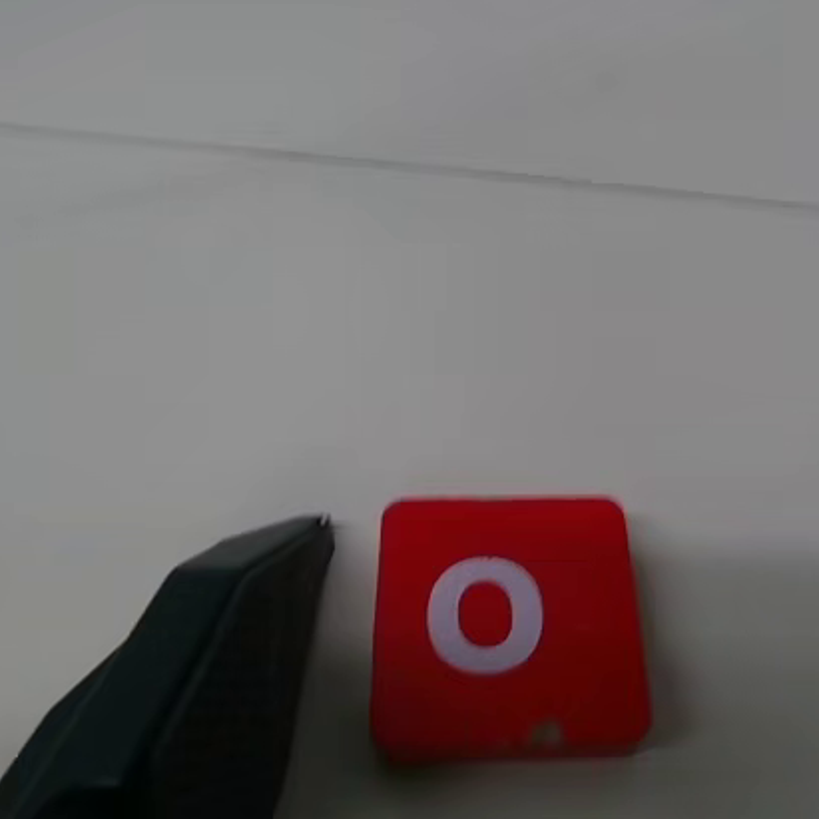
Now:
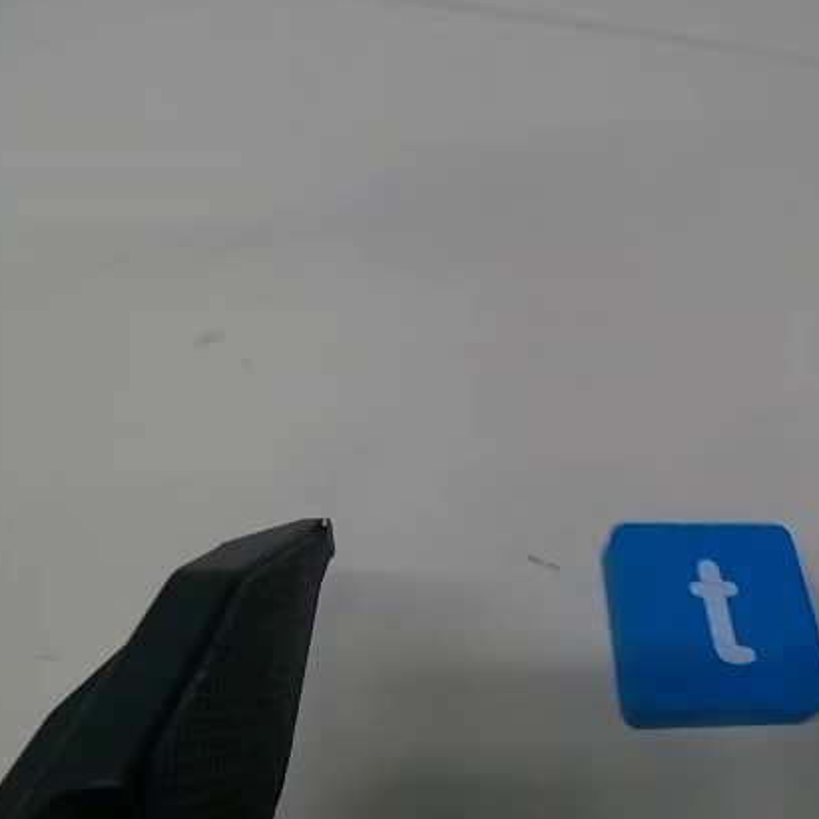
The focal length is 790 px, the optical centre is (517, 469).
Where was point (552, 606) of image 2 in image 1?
out of view
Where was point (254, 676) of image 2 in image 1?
on the gripper
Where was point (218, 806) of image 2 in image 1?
on the gripper
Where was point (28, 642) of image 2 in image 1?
out of view
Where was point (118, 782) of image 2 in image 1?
on the gripper
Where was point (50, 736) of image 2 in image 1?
on the gripper
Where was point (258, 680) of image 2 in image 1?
on the gripper
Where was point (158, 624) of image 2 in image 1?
on the gripper
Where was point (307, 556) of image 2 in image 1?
on the gripper
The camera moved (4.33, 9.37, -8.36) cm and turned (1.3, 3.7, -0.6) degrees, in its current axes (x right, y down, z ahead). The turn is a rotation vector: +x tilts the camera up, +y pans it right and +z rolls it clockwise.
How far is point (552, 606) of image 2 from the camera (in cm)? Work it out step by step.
Match in image 1: out of view, so can't triangulate
Depth by eye ≈ 12.9 cm
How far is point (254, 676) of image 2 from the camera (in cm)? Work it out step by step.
Match in image 1: it moves with the camera, so can't triangulate
Depth by eye ≈ 7.5 cm
